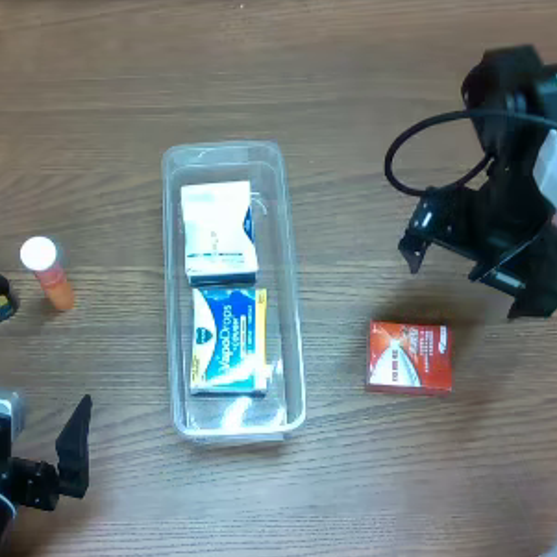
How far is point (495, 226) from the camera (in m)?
0.67
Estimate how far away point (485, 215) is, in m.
0.67
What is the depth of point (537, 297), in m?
0.71
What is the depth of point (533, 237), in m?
0.68
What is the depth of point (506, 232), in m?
0.67
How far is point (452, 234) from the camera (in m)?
0.71
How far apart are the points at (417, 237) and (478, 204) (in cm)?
7.3
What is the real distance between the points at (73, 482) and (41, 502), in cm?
3.1
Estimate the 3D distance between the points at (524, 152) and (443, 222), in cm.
14.8
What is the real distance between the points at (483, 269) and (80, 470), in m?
0.38
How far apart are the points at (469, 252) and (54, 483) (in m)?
0.40
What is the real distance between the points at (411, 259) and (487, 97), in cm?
16.0
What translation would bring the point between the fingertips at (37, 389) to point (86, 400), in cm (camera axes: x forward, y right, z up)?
-2.2, 4.8, -0.7
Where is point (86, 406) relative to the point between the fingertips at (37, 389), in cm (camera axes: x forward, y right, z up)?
-2.4, 4.8, -1.2
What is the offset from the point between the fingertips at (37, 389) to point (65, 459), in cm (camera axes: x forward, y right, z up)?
-6.9, 3.8, -5.1
